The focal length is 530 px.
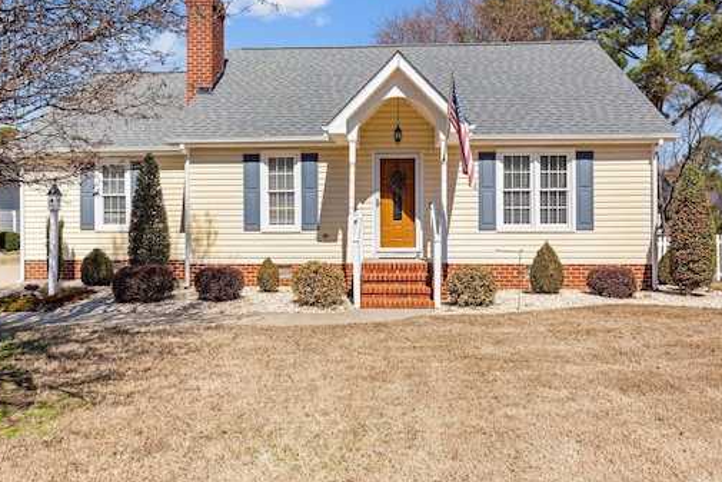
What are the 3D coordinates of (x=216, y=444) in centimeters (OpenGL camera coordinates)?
(-110, -154, -411)

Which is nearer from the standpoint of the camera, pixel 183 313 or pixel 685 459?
pixel 685 459

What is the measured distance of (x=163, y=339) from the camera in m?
7.45

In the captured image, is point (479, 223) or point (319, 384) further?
point (479, 223)

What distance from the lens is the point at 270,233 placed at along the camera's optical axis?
12.1m

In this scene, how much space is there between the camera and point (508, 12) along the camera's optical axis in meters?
23.4

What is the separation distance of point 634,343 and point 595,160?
18.4 ft

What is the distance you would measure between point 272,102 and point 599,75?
27.3 ft

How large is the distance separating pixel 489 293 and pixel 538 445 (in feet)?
19.3

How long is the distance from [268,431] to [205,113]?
9974 mm

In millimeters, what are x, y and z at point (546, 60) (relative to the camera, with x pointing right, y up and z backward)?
(5049, 4897, -14072)

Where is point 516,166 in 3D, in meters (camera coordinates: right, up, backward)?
(3.48, 1.66, -11.66)

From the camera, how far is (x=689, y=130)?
81.5 ft

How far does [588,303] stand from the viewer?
10017 mm

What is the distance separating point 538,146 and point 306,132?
5.14m

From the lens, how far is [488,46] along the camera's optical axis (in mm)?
14972

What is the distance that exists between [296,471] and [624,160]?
10488mm

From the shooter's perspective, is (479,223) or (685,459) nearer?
(685,459)

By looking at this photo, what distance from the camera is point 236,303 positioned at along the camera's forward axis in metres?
10.3

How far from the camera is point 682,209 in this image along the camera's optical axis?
10597 millimetres

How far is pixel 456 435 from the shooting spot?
4.25 meters

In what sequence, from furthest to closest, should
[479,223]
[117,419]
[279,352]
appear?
[479,223]
[279,352]
[117,419]

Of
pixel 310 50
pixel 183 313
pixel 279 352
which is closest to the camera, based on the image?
pixel 279 352
